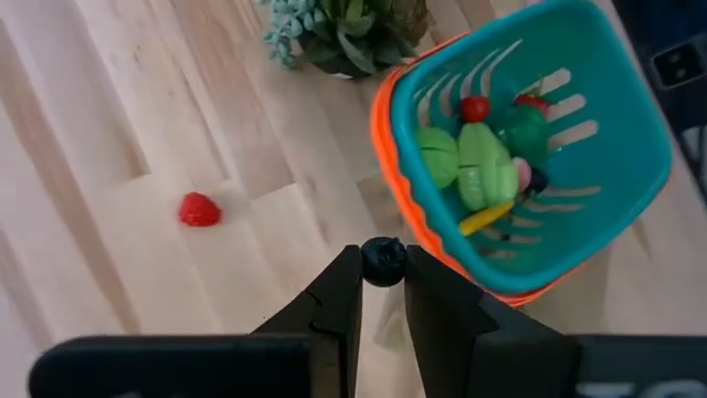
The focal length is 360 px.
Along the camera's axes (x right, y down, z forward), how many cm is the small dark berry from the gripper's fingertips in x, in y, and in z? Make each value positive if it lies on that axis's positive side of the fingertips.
(-0.2, -0.2, -0.7)

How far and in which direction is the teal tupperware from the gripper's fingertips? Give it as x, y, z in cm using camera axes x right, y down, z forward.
(21.8, -6.9, 19.7)

